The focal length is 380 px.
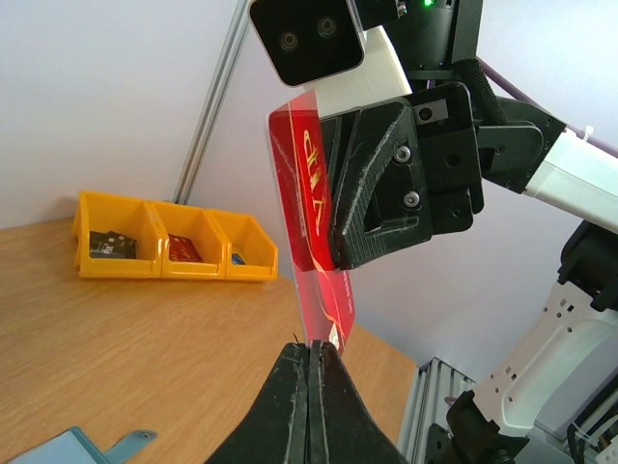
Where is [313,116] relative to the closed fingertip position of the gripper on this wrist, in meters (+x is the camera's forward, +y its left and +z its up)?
(0.019, -0.002, 0.068)

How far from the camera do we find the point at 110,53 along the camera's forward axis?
2.028 feet

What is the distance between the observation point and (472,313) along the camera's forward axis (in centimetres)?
77.6

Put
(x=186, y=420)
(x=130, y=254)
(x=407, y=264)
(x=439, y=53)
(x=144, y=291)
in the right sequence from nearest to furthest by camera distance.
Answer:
1. (x=439, y=53)
2. (x=186, y=420)
3. (x=144, y=291)
4. (x=130, y=254)
5. (x=407, y=264)

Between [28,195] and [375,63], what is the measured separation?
0.667 meters

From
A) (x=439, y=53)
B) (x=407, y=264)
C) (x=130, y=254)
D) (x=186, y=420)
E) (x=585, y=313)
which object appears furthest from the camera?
(x=407, y=264)

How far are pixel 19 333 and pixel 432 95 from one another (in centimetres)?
53.9

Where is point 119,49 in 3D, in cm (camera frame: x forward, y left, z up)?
(62.8, 31.3, 30.1)

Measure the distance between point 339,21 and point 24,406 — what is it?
479 mm

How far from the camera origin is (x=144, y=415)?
0.441 meters

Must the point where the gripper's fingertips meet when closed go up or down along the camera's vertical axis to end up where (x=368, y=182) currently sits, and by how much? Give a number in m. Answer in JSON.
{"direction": "up", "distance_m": 0.051}

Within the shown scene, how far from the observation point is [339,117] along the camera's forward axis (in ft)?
0.547

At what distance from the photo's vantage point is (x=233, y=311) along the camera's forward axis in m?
0.677

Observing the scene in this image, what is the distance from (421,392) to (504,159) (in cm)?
58.6

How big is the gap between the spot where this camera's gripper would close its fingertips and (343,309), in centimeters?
3.6

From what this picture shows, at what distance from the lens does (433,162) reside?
180 mm

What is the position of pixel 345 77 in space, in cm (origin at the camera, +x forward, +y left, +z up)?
(17.3, -1.8, 6.9)

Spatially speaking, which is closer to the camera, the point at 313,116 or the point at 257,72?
the point at 313,116

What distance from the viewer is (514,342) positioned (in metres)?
0.759

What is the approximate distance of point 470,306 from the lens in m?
0.774

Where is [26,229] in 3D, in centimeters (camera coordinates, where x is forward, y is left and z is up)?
(63.2, 47.2, -0.1)

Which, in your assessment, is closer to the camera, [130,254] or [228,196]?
[130,254]

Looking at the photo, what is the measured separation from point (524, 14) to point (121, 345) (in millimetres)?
820

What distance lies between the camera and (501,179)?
0.898 ft

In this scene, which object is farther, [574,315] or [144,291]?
[144,291]

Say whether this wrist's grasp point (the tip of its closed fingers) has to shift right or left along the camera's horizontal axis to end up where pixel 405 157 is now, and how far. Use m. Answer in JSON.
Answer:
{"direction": "right", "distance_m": 0.042}

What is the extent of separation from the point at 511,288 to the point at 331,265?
0.742 metres
